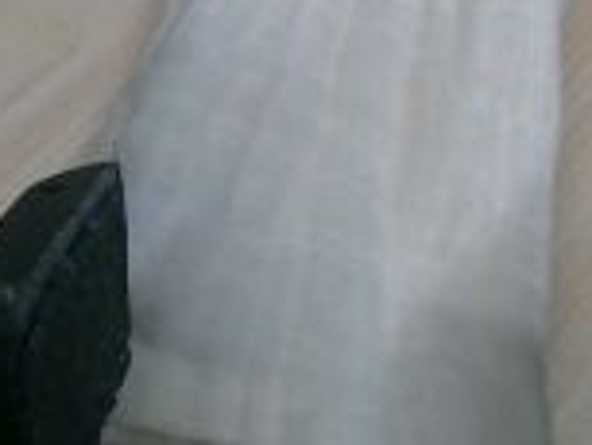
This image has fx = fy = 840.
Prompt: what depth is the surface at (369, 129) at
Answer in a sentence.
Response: Measured from the camera, the surface at (369, 129) is 13.2 centimetres away.

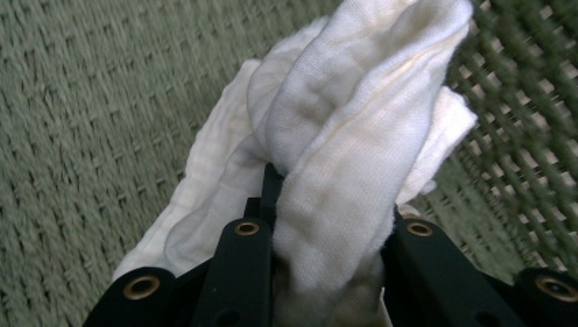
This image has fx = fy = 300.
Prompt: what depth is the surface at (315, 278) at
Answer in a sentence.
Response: Measured from the camera, the surface at (315, 278) is 6.9 centimetres away.

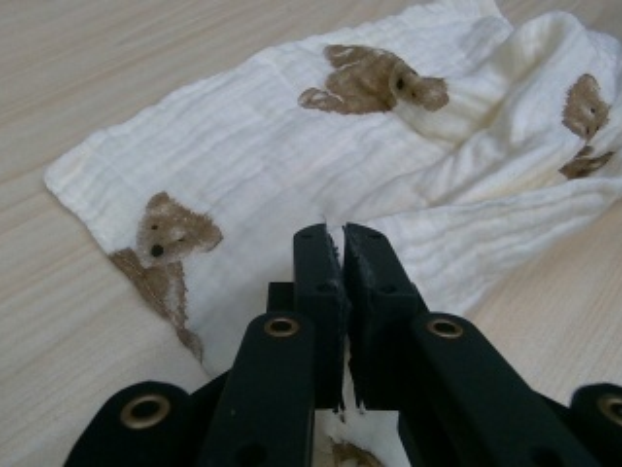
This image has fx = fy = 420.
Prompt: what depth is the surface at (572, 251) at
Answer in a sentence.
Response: Measured from the camera, the surface at (572, 251) is 18.4 centimetres away.

